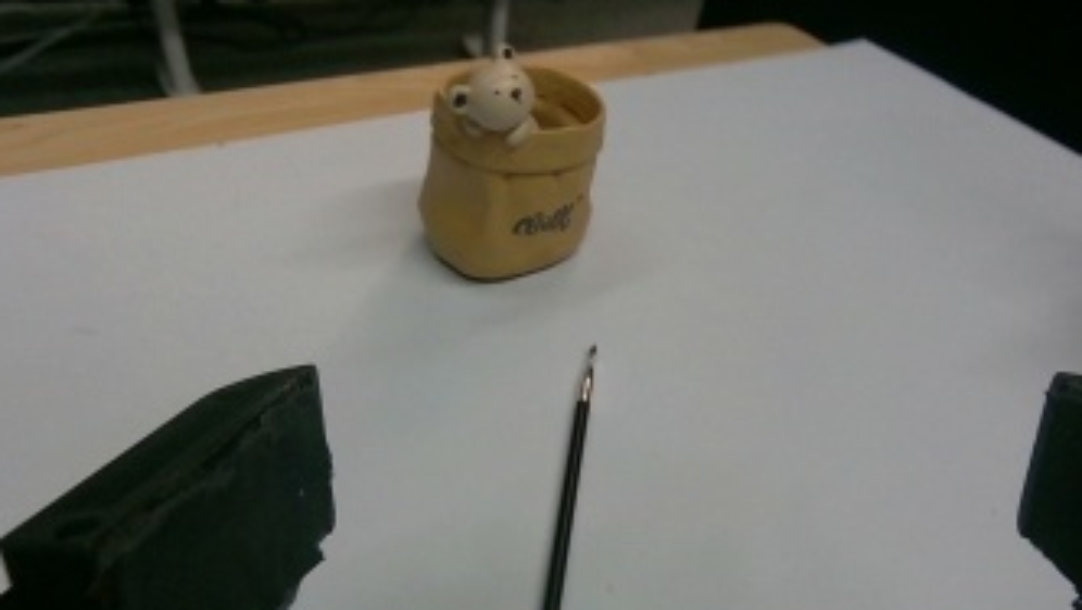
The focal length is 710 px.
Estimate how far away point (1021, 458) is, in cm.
32.6
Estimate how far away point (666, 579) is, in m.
0.25
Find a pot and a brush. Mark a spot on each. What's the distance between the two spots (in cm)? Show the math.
Pot: pixel (513, 174), depth ≈ 30.8 cm
Brush: pixel (565, 510), depth ≈ 25.8 cm
Offset in the image plane ≈ 13.9 cm
Depth offset = 30.8 - 25.8 = 5.0 cm
Distance = √(offset in the image plane² + depth offset²) = √(13.9² + 5.0²) = 14.8 cm
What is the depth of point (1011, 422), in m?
0.34
